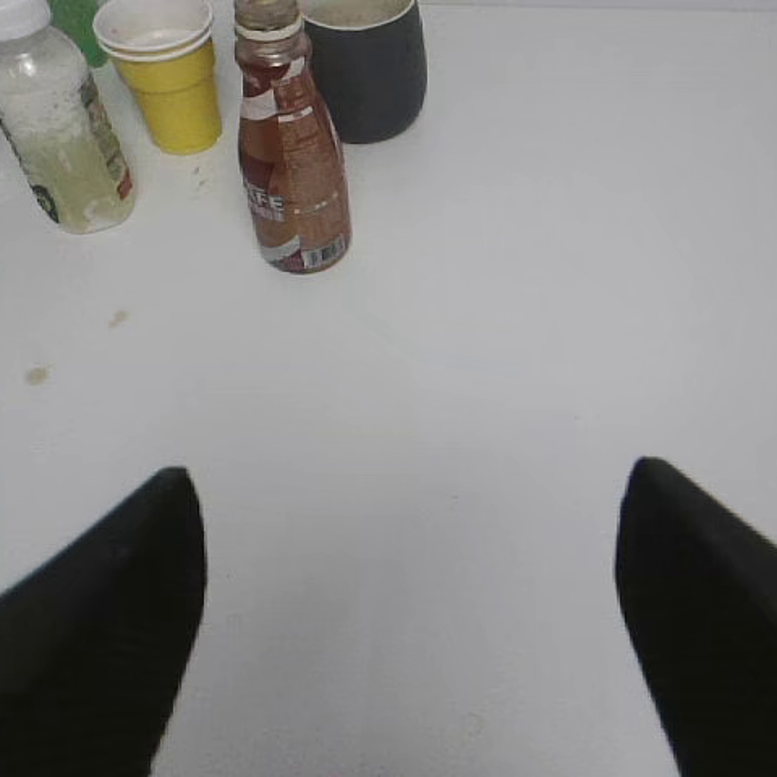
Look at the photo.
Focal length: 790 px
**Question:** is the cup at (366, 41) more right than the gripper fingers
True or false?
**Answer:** False.

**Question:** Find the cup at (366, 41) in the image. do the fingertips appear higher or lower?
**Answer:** Lower.

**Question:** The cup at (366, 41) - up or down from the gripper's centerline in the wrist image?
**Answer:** Up.

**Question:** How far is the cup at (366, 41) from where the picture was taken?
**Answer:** Approximately 476 millimetres.

